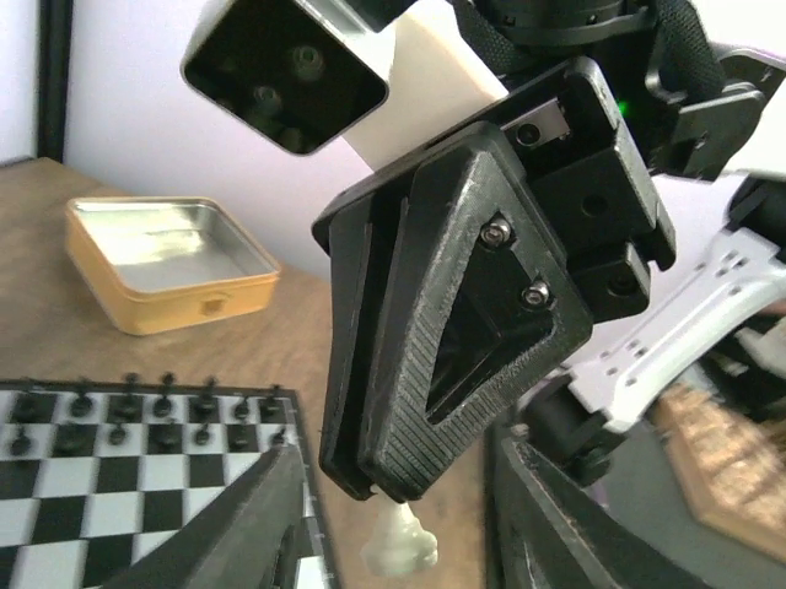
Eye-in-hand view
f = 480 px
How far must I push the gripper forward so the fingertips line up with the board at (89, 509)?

16.6 cm

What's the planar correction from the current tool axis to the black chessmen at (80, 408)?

left: 25.4 cm, down: 16.7 cm

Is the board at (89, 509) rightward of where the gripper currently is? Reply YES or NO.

NO

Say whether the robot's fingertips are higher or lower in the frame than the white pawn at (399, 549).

higher

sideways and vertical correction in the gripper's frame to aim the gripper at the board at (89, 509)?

left: 21.5 cm, down: 20.0 cm

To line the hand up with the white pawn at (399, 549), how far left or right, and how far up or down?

left: 0.0 cm, down: 1.9 cm

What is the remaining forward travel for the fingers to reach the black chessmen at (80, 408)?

23.6 cm

